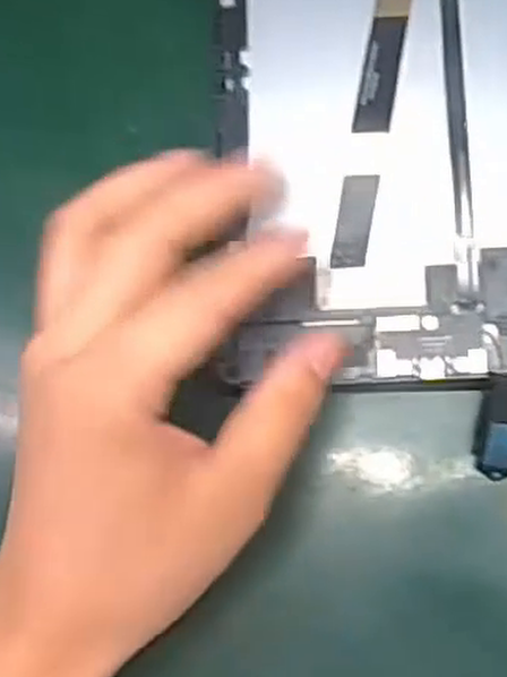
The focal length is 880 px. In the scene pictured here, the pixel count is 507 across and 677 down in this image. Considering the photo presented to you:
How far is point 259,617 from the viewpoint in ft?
1.037

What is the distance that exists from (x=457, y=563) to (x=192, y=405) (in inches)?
4.32

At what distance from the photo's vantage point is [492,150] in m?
0.307

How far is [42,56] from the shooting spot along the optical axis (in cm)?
42.2

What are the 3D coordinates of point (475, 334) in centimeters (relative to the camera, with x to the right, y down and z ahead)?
(7.6, -0.1, 29.4)

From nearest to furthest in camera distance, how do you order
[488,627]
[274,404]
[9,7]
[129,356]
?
[129,356], [274,404], [488,627], [9,7]

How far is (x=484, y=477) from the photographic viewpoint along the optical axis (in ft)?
1.014

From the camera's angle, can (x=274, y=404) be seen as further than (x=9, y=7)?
No

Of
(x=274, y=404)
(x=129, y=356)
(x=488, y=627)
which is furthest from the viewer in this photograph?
(x=488, y=627)

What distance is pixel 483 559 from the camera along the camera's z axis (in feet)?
1.003

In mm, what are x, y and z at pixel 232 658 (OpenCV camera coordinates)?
(-7, 114, 316)

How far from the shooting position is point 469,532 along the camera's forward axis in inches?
12.13

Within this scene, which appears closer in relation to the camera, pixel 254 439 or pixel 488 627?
pixel 254 439

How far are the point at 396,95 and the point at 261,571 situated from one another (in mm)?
179

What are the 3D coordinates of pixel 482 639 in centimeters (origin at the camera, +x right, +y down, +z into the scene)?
(8.1, 10.6, 30.1)

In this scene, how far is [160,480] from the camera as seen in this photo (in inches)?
10.09

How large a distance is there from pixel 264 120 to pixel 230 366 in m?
0.091

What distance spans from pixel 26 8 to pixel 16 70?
1.17 inches

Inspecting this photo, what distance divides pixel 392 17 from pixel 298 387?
0.145 m

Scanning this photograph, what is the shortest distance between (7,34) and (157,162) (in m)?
0.158

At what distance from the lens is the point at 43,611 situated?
0.257 meters

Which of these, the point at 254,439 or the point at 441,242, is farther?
the point at 441,242

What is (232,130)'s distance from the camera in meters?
0.323
